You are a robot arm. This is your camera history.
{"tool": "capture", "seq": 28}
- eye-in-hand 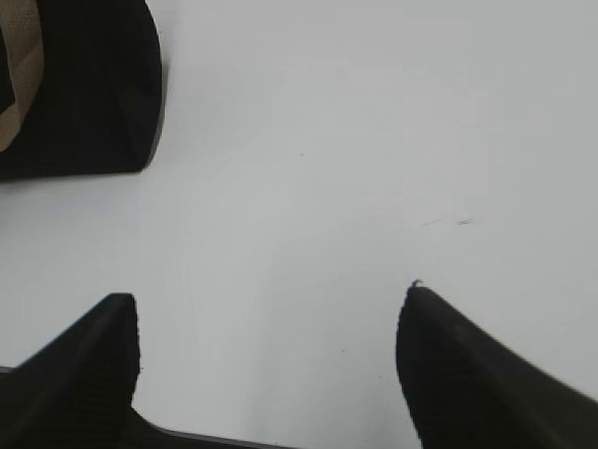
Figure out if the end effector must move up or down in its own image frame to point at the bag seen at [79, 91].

up

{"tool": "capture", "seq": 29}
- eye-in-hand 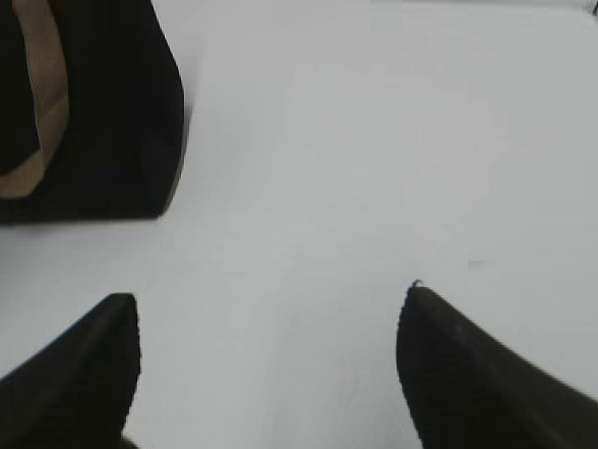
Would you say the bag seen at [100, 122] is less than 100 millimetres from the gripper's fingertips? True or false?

false

